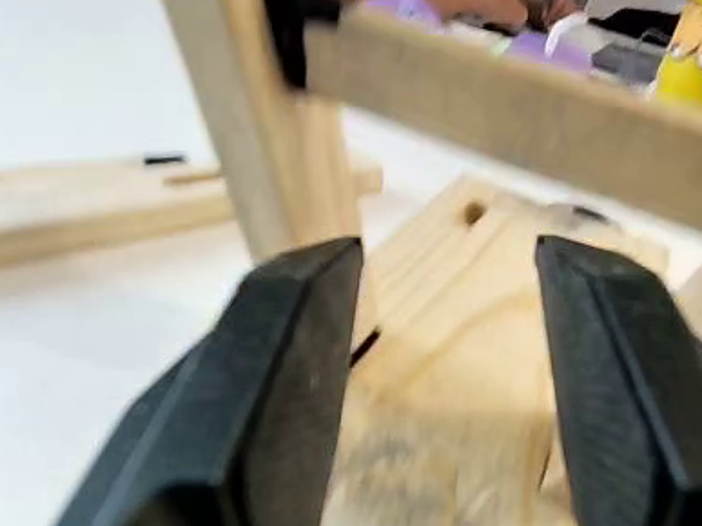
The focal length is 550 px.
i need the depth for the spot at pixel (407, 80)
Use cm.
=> 11.2 cm.
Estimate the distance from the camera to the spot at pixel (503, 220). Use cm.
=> 25.9 cm.
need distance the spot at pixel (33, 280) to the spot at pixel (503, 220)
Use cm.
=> 19.3 cm.
